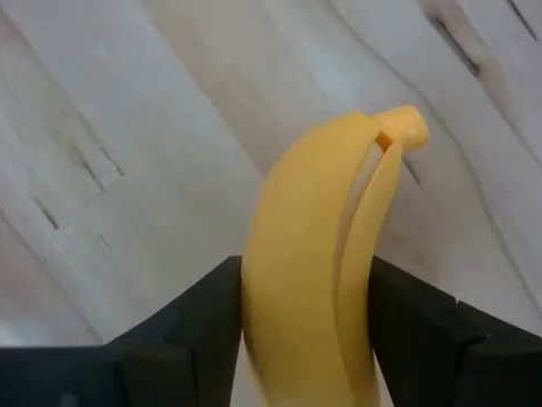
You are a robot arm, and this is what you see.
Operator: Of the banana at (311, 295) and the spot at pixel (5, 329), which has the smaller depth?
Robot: banana at (311, 295)
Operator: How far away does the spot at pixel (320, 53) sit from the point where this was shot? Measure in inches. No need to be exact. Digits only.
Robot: 5
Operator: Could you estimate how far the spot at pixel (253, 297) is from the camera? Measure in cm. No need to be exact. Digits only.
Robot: 9
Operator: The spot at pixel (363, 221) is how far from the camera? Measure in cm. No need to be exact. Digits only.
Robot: 9
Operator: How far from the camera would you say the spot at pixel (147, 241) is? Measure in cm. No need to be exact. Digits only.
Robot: 14
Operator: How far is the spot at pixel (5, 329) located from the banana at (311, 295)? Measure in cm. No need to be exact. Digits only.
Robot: 15
